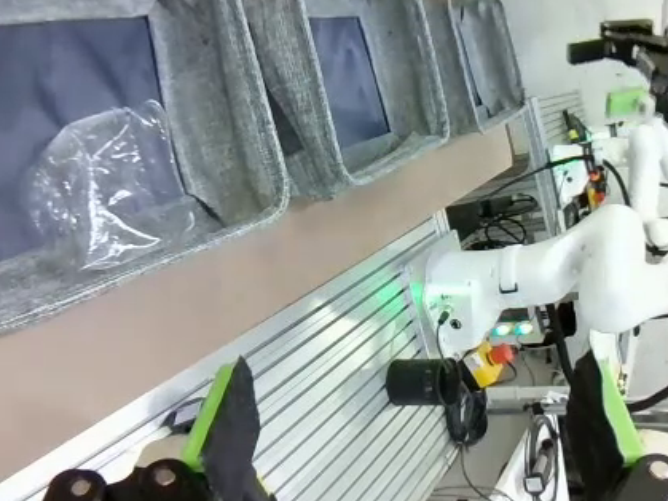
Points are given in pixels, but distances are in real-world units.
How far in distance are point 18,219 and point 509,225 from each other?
7.141 feet

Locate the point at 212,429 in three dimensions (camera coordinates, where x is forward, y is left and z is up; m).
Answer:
(0.115, 0.025, -0.037)

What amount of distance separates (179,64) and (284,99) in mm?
101

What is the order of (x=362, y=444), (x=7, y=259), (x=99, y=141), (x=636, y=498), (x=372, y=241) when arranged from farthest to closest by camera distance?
1. (x=362, y=444)
2. (x=372, y=241)
3. (x=99, y=141)
4. (x=7, y=259)
5. (x=636, y=498)

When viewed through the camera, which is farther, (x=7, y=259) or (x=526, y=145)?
(x=526, y=145)

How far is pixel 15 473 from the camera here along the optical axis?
0.320 m

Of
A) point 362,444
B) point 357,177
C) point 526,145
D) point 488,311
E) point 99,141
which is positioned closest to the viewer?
point 99,141

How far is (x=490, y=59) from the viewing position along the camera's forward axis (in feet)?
3.332

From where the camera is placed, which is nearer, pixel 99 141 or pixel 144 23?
pixel 99 141

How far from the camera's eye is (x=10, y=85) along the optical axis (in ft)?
1.121

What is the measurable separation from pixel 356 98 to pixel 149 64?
0.992 ft

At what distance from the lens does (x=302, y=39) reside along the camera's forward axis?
1.569ft

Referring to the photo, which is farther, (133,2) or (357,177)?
(357,177)

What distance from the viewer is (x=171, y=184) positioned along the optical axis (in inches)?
17.75

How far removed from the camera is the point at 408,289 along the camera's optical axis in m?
1.030

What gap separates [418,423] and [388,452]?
10.9cm

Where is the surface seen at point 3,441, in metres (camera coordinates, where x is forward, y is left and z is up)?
(0.319, 0.214, -0.124)

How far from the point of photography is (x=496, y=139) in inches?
42.28

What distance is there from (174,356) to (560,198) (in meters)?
1.790

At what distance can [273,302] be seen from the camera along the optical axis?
54.3 centimetres

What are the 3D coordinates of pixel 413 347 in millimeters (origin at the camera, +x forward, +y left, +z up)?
(1024, -141, -174)

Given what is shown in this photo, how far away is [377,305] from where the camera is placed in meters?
0.950

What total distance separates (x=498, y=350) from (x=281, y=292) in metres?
0.700
